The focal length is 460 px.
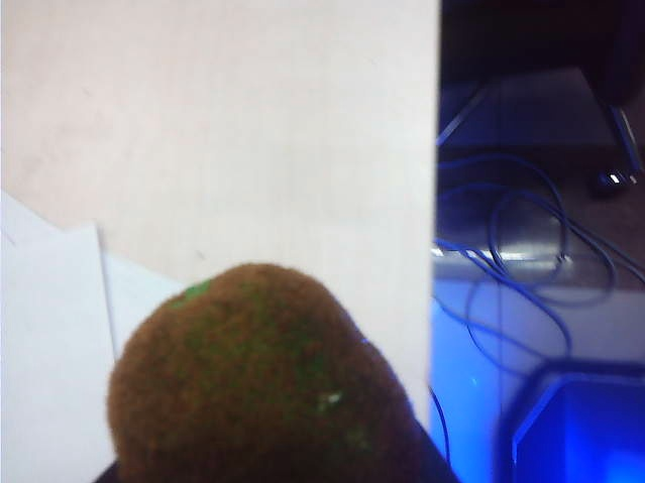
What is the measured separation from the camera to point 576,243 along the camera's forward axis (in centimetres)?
91.6

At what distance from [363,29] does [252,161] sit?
0.343ft

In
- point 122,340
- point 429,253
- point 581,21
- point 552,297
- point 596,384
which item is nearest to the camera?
point 429,253

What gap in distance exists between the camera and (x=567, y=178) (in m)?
0.942

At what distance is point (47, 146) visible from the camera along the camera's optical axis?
0.301 metres

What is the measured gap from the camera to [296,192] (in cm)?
26.5

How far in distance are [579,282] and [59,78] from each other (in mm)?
924

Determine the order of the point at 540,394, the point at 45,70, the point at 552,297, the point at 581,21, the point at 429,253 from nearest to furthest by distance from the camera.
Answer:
the point at 429,253
the point at 45,70
the point at 581,21
the point at 540,394
the point at 552,297

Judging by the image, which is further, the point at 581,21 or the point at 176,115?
the point at 581,21

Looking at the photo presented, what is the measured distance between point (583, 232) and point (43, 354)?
37.35 inches

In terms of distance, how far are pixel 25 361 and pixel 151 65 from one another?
0.647 feet

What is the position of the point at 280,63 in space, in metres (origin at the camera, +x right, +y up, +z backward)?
(-0.026, 0.110, -0.283)

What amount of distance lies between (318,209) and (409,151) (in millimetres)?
61

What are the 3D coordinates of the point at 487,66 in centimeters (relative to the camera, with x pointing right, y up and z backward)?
(22.0, 23.5, -61.3)

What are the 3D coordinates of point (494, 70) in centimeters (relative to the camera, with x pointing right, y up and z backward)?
(23.2, 23.2, -61.9)

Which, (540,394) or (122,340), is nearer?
(122,340)

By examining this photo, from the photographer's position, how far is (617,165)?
907 millimetres

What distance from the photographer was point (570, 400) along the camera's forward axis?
748mm

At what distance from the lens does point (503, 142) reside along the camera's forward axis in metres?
0.980

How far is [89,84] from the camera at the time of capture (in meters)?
0.305

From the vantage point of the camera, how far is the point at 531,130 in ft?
3.194

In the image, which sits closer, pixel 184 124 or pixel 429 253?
pixel 429 253

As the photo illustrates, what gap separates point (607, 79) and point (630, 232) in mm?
439
